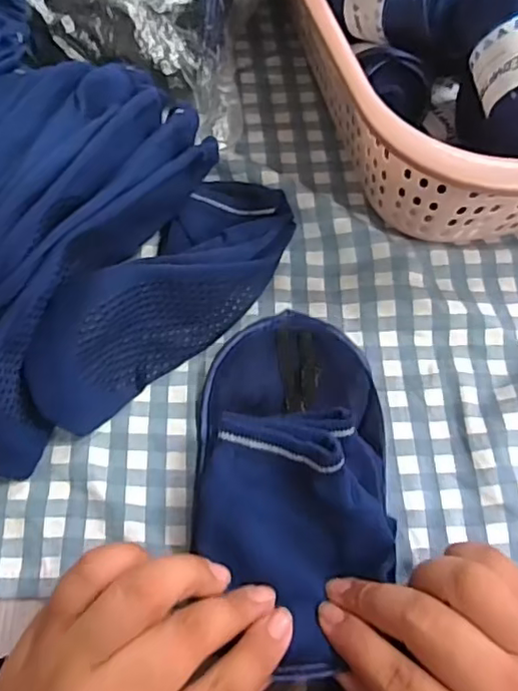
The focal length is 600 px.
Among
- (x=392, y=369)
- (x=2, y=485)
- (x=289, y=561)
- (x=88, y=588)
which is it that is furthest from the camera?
(x=392, y=369)

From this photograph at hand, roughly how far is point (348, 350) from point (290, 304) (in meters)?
0.054

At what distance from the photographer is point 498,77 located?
0.281m

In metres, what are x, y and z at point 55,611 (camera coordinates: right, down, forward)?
(-0.076, 0.099, 0.226)

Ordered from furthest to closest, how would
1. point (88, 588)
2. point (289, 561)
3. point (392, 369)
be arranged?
1. point (392, 369)
2. point (289, 561)
3. point (88, 588)

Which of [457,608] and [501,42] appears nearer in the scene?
[457,608]

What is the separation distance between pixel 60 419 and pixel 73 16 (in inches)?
8.94

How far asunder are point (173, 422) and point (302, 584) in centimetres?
10.5

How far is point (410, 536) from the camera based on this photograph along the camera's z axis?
0.299m

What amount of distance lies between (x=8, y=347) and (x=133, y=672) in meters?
0.147

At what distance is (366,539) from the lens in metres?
0.267

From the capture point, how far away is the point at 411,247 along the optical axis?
0.365 meters

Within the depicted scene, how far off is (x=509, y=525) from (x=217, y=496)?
0.148m

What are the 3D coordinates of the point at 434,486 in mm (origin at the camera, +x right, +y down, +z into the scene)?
(90, 73, 312)

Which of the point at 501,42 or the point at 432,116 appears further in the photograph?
the point at 432,116

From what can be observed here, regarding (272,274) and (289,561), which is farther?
(272,274)

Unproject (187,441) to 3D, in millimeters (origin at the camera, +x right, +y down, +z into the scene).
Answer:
(-37, 50, 315)

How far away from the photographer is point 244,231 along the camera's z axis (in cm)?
33.0

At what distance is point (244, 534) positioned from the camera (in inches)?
10.62

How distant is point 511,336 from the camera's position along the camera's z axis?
34.9 centimetres

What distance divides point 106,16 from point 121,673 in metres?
0.328

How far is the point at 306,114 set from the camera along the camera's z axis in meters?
0.420

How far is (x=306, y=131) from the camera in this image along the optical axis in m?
0.413
